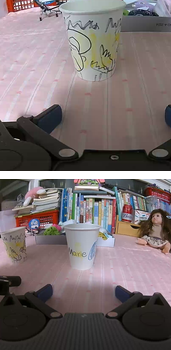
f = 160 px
Looking through the camera, the shallow grey box seen at <160, 24> is about 11.3 in away.
The camera sees the spot at <116, 32> at a depth of 6.4 in.
As for the spot at <52, 117> and the spot at <140, 93>, the farther away is the spot at <140, 93>.
In the depth comparison of the spot at <49, 93> and the spot at <128, 139>, the closer one is the spot at <128, 139>.
Of the spot at <163, 123> and the spot at <57, 47>, the shallower in depth is the spot at <163, 123>.
